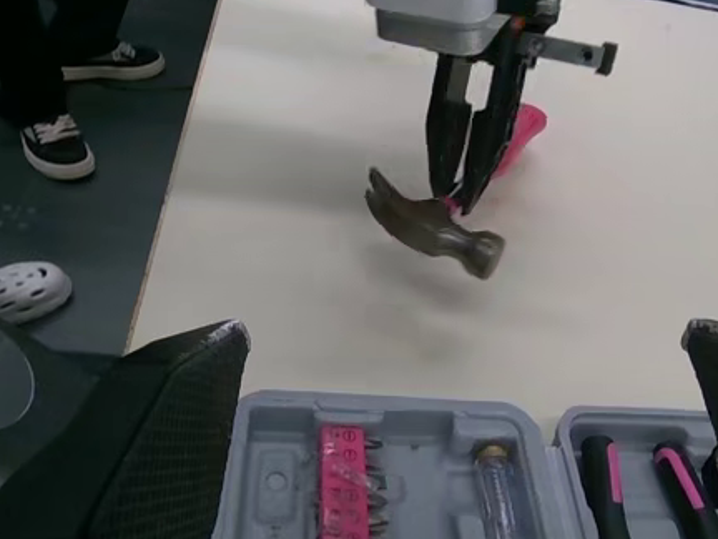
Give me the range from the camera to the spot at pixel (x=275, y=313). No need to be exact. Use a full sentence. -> In this image, the depth of the spot at pixel (x=275, y=313) is roughly 296 mm.
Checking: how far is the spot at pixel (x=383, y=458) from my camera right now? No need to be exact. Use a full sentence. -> In camera coordinates, the spot at pixel (x=383, y=458) has a depth of 243 mm.
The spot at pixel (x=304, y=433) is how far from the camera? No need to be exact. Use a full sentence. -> Along the camera's viewing axis, the spot at pixel (x=304, y=433) is 246 mm out.
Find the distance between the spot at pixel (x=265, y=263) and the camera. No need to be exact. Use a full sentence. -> The distance from the camera to the spot at pixel (x=265, y=263) is 316 mm.
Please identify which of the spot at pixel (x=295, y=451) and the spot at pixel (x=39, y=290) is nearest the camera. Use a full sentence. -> Between the spot at pixel (x=295, y=451) and the spot at pixel (x=39, y=290), the one closer to the camera is the spot at pixel (x=295, y=451).
